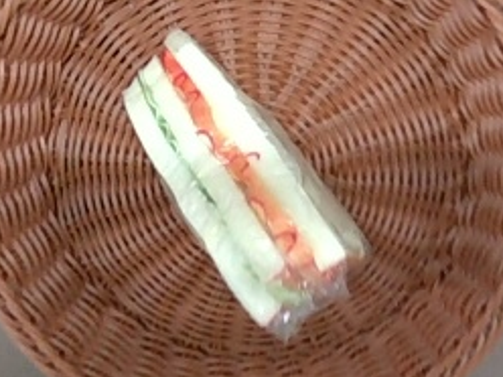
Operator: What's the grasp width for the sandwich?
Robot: 0.056 m
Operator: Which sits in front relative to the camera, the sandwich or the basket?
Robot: the sandwich
